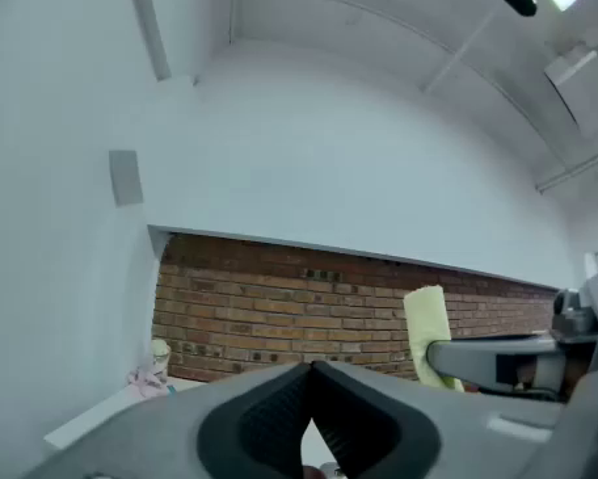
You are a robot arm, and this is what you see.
What's the z-distance of the cloth seen at (430,328) from the camera, in m? Digits only.
0.145
What's the z-distance of pixel (223,235) from the camera, in m? Digits only.
0.828
Pixel (268,152) or pixel (445,160): which one is nearer the camera?
pixel (268,152)
Range to pixel (460,302), in m? Digits only.
1.070
Depth reading at pixel (396,314), in m? Digits only.
0.964
the depth at pixel (196,309), in m? Digits only.
0.815
Find the depth of pixel (210,240). (in m) Digits only.
0.925
